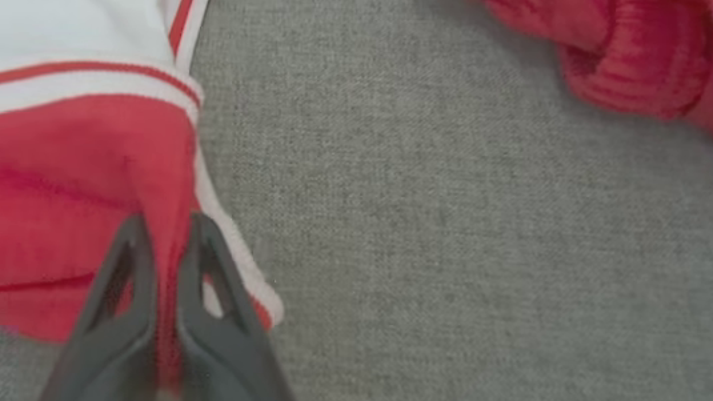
Hey, which is nearer the camera, the point at (25, 97) or the point at (288, 164)? Reply in plain English.
That's the point at (25, 97).
Along the viewing direction, how far away is the point at (7, 28)? Reply in plain English.
Looks like 13.7 cm.
Farther one, the point at (629, 41) or the point at (80, 111)? Reply in plain English.
That's the point at (629, 41).
Tell me the distance between the point at (80, 111) and the point at (25, 97). Reply in plain English.
About 1.5 cm, straight-line.
What's the as-the-crow-flies distance from the point at (288, 164) to the point at (7, 28)? Reply in plain English.
Roughly 7.3 cm in a straight line.
